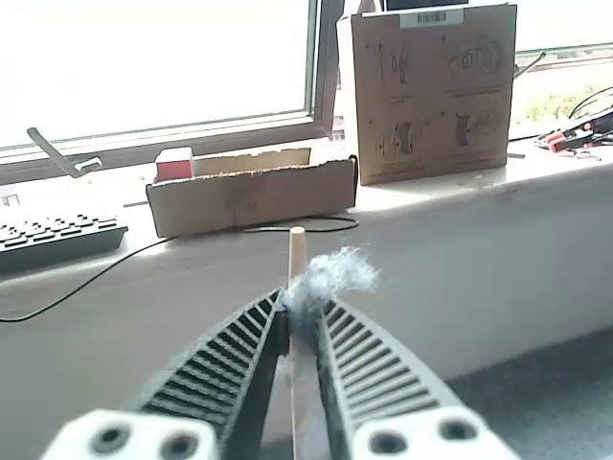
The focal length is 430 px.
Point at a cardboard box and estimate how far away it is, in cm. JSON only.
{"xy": [426, 72], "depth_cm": 44.4}
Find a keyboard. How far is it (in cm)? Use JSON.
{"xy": [41, 241], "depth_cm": 34.0}
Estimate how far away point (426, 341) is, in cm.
51.9
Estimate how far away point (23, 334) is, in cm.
36.2
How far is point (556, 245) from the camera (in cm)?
52.8
